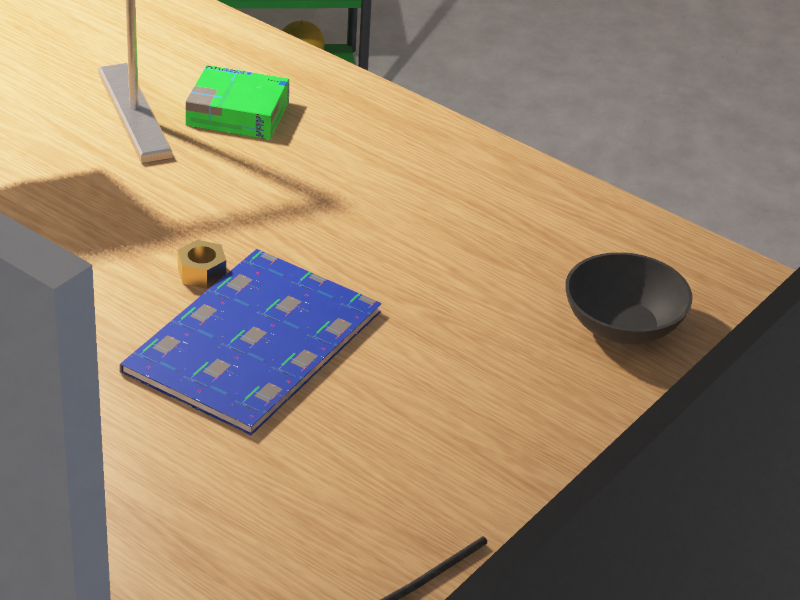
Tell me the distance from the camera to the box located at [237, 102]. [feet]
6.1

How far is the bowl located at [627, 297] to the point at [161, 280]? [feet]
1.3

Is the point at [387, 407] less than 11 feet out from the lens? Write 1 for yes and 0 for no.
1

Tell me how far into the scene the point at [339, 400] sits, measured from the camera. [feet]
5.2

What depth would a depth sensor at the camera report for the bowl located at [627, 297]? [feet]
5.6

